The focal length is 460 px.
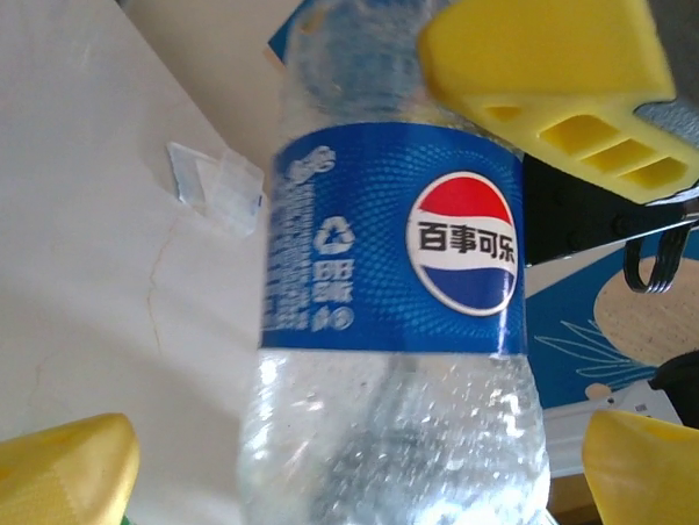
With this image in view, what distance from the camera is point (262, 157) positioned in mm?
749

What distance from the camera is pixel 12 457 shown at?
0.073 metres

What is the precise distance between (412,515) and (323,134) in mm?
67

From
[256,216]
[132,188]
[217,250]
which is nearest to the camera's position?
[132,188]

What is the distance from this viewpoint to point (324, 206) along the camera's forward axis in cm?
8.1

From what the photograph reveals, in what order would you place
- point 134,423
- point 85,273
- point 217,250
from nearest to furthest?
point 134,423 → point 85,273 → point 217,250

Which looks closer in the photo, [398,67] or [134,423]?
[398,67]

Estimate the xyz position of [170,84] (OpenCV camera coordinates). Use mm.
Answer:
(-265, -263, 672)

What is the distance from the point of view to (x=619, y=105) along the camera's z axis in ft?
0.229

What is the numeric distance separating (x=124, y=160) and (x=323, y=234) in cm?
53.0

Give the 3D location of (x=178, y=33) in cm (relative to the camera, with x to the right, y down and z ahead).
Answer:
(-27.4, -36.7, 72.8)

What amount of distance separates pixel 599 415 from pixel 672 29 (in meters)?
0.069

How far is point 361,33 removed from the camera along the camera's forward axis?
88 millimetres

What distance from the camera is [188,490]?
15.22 inches

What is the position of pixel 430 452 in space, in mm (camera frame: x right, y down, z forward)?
(13, 31, 73)

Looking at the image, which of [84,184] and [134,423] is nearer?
[134,423]

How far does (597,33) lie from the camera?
69 millimetres

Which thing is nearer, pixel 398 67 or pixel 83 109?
pixel 398 67

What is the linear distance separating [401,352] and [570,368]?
0.694 meters

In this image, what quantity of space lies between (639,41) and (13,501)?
111mm

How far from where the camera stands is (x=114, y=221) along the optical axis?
47.5 cm

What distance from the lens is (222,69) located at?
28.49 inches

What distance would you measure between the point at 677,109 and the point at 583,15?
0.020 metres
